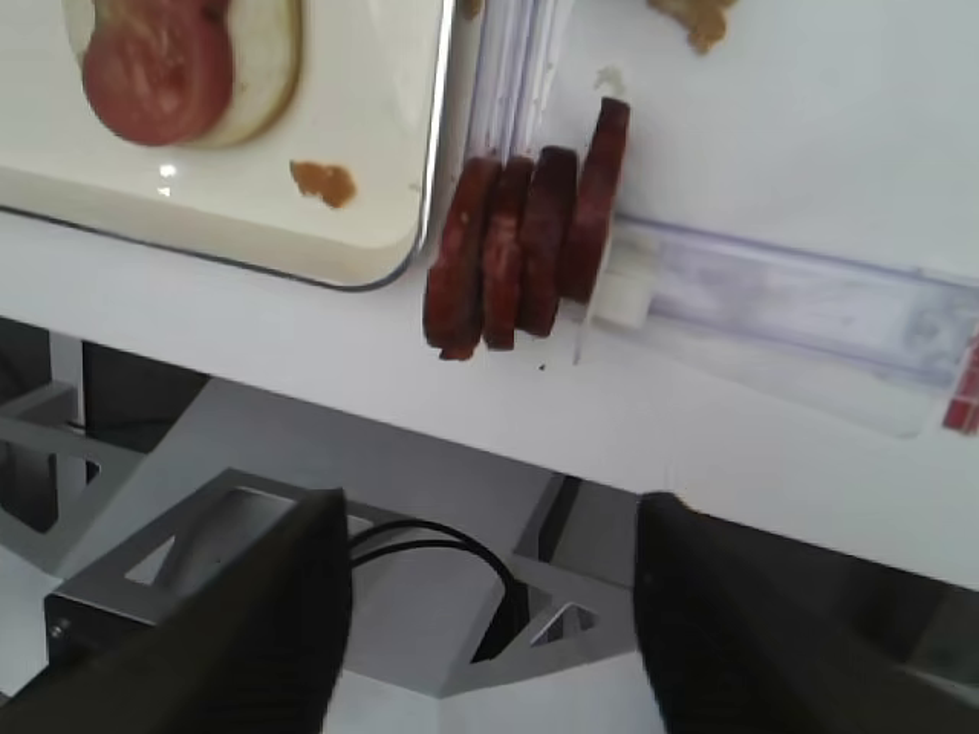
Input: If the tomato @ <158, 69> is going to bump into the brown crumb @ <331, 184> by moving sideways, it has to move which way in the picture, right or left?
Output: right
Input: To keep a tool well away from the brown crumb, on which side of the tomato @ <158, 69> should it wait, right or left in the image?
Output: left
Input: For a loop over y counting down from height-1 in top-left-origin pixel coordinates, which is reached first, the tomato @ <158, 69> or the brown crumb?
Output: the brown crumb
